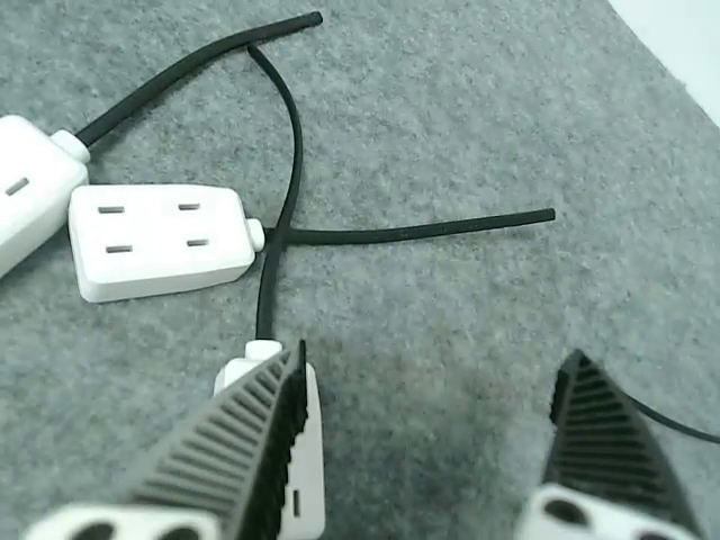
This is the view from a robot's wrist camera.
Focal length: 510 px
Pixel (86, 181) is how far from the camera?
14.8 cm.
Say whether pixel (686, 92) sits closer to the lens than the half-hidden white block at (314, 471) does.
No.
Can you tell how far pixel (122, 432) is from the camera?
14.4 cm.
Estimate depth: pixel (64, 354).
14.4 cm.
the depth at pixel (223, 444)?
8.9 cm.
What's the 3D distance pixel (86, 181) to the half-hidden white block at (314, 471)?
10.7 cm.
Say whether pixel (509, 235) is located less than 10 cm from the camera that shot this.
No.
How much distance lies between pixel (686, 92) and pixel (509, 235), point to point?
24.6 cm.
